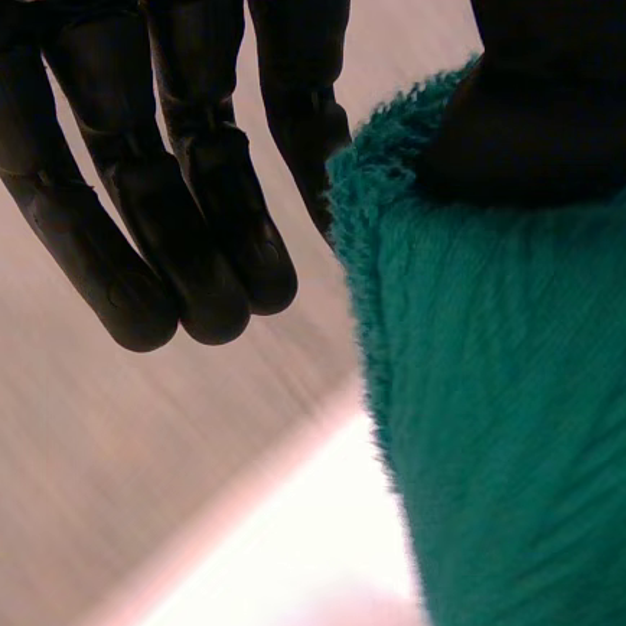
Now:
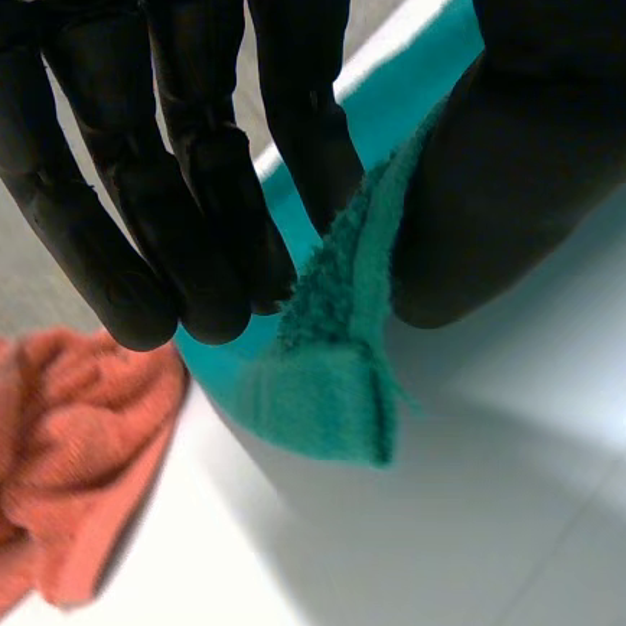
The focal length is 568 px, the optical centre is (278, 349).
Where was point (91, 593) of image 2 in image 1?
out of view
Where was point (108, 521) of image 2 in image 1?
out of view
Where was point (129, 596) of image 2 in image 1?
out of view
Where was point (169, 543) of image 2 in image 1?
out of view
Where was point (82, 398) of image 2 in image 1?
out of view
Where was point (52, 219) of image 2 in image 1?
on the gripper
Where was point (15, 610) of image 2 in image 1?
out of view
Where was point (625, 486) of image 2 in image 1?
out of view
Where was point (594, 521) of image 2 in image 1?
out of view
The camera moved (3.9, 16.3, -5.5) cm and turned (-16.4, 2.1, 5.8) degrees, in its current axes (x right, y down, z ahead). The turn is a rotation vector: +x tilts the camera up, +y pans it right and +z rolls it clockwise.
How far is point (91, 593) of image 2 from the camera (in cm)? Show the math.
In image 1: out of view, so can't triangulate
Depth: about 25.1 cm
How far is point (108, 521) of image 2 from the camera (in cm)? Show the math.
In image 1: out of view, so can't triangulate
Depth: about 27.4 cm
